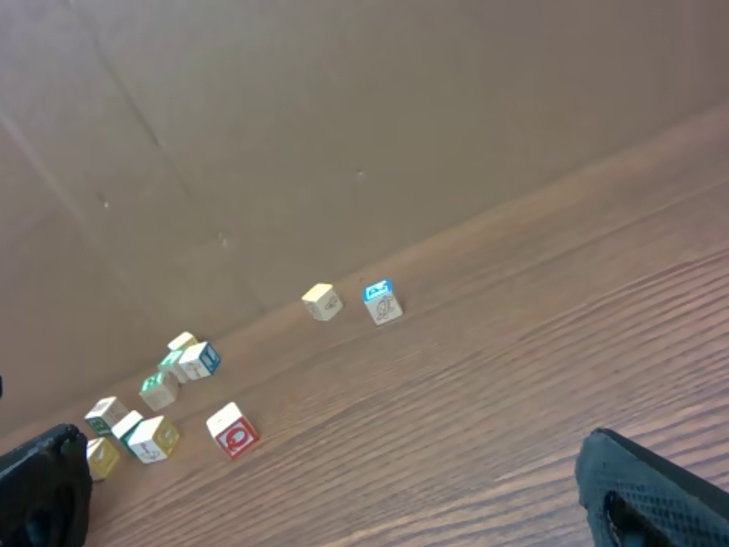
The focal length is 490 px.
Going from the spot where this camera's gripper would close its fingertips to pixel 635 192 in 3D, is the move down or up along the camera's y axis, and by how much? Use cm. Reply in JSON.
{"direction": "up", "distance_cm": 11.6}

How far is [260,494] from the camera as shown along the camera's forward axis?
371mm

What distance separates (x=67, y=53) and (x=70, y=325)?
35.0cm

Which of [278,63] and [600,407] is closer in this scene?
[600,407]

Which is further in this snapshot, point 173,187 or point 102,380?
point 102,380

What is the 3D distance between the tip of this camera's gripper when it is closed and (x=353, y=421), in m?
0.31

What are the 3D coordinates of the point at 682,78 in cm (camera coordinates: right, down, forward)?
(36.9, -22.7, 58.1)

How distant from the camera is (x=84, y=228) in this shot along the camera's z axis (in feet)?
1.96

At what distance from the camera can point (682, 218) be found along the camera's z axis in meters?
0.43

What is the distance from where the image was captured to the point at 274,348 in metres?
0.56

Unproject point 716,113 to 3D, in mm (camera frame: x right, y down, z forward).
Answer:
(397, -181, 568)

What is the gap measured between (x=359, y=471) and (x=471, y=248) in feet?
0.96

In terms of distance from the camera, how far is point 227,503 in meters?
0.38

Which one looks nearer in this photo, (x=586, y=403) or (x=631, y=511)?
(x=631, y=511)

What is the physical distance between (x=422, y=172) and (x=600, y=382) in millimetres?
349

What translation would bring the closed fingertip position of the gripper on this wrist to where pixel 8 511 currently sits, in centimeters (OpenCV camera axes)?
(-4.8, 0.0, -2.6)

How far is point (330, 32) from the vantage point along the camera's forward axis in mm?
529

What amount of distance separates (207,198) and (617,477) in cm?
57.5

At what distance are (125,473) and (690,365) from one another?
49.0 cm

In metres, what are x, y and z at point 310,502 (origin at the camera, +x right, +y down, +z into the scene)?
(-0.038, 0.160, 0.343)

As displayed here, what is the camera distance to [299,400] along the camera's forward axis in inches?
17.82

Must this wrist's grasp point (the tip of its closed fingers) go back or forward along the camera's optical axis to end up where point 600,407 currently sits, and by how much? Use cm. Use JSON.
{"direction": "forward", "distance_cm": 21.0}

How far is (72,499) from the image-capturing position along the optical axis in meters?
0.09

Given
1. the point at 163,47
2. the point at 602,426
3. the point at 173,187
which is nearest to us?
the point at 602,426

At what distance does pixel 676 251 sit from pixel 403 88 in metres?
0.32

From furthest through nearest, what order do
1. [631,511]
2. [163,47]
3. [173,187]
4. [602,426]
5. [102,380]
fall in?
1. [102,380]
2. [173,187]
3. [163,47]
4. [602,426]
5. [631,511]

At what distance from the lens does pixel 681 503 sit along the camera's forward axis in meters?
0.07
